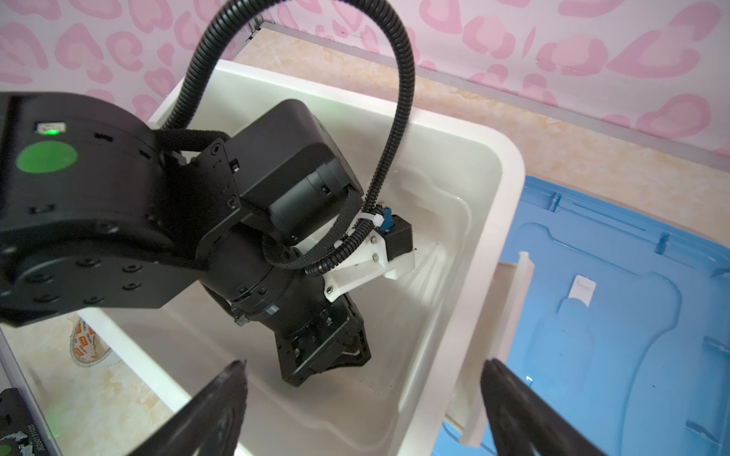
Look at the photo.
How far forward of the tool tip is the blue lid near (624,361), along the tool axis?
0.101 m.
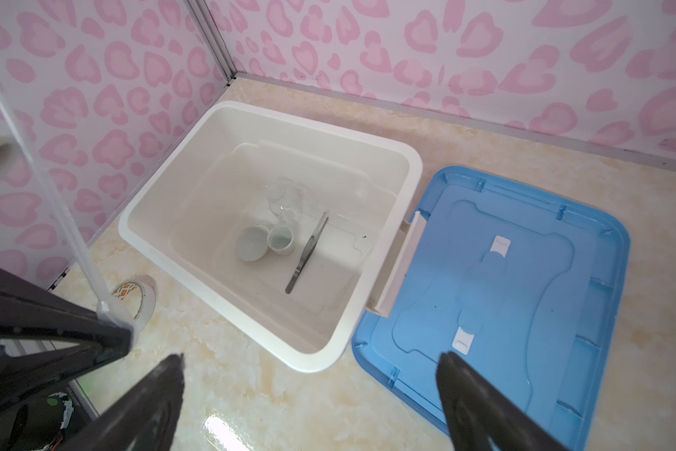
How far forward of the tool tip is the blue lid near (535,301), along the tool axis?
0.187 m.
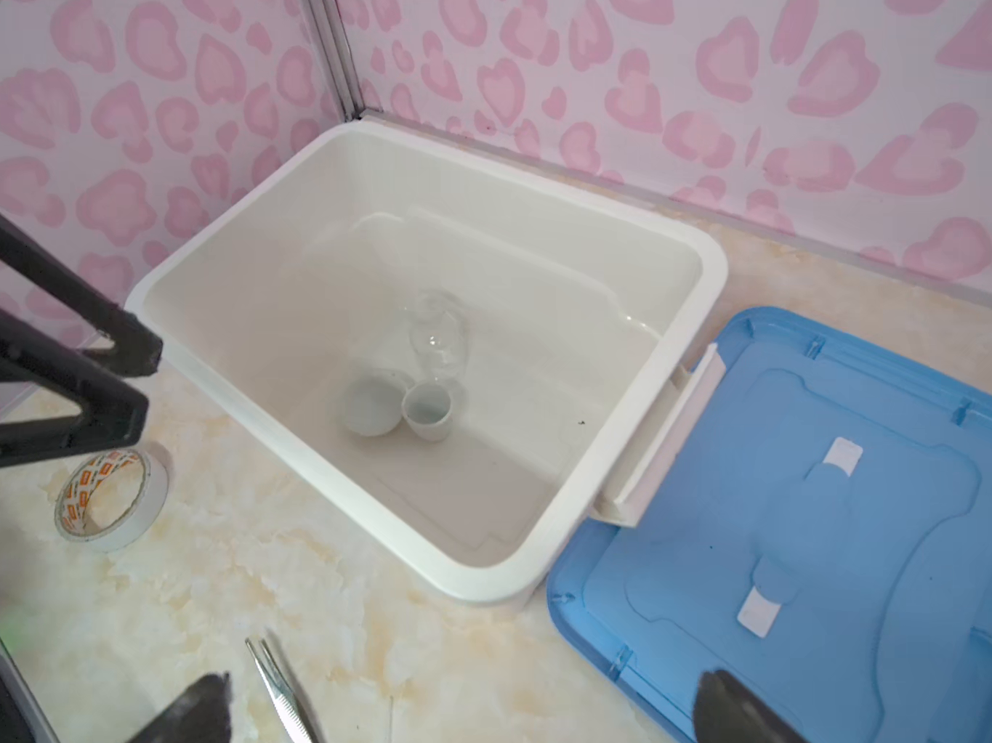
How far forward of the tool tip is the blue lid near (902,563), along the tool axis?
0.189 m.
